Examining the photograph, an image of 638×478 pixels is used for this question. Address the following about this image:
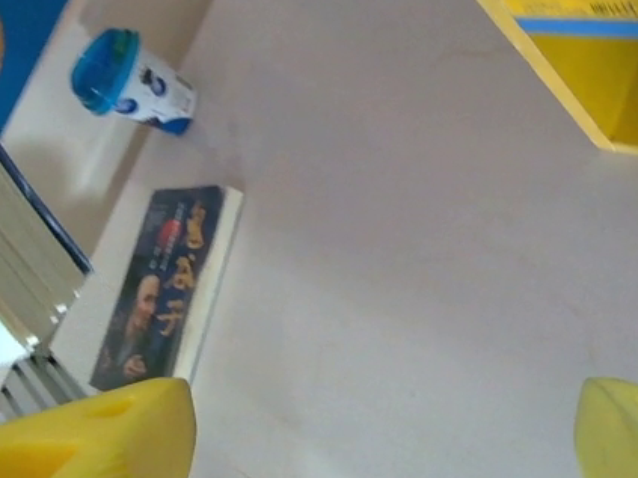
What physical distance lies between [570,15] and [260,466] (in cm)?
37.6

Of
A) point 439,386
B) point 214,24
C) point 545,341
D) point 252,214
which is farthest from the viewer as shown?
point 214,24

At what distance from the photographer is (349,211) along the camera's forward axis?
0.469 meters

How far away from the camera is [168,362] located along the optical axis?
0.542 metres

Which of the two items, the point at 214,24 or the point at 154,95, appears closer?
the point at 154,95

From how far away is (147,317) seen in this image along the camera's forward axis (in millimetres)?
589

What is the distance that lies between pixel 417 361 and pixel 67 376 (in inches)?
17.87

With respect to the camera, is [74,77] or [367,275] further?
[74,77]

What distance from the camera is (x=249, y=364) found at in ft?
1.621

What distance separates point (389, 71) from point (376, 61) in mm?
23

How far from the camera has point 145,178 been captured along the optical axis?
0.712 meters

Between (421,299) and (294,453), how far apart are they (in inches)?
5.70

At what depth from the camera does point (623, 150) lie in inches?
12.85

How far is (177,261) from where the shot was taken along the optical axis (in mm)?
583

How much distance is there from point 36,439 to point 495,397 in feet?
1.010

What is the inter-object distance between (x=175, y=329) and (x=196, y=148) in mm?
209

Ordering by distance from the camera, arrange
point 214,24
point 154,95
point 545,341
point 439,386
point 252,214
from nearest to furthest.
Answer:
point 545,341 → point 439,386 → point 252,214 → point 154,95 → point 214,24

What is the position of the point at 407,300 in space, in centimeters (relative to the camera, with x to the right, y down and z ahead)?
(6.1, 4.2, 40.6)

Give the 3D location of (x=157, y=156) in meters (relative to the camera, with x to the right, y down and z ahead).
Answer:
(-0.187, -0.098, 0.710)

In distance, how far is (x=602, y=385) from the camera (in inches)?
3.30

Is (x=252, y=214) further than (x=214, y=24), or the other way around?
(x=214, y=24)

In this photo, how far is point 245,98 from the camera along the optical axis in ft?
2.044

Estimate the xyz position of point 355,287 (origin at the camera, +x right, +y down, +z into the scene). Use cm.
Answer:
(2.8, 3.5, 44.2)
